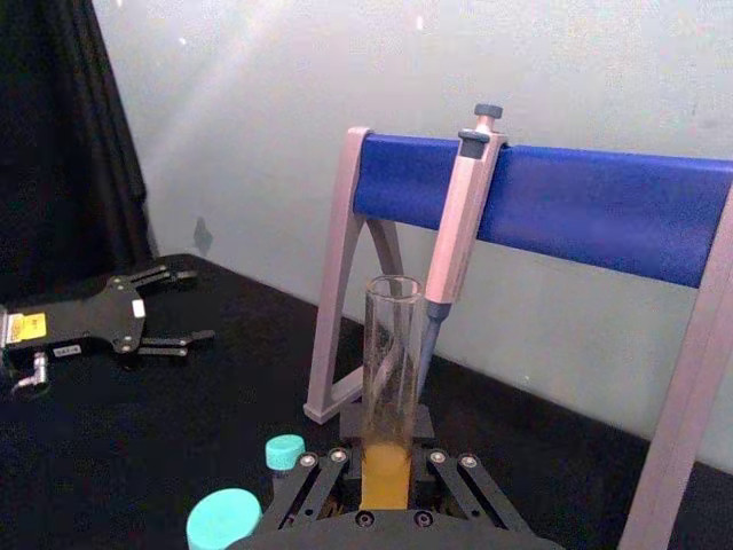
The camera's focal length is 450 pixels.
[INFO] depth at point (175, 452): 41 cm
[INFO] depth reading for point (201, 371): 53 cm
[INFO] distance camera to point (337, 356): 55 cm
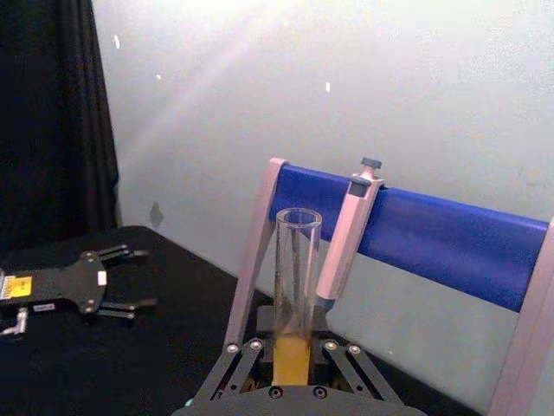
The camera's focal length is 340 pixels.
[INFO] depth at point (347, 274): 32 cm
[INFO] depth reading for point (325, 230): 36 cm
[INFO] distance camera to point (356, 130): 45 cm
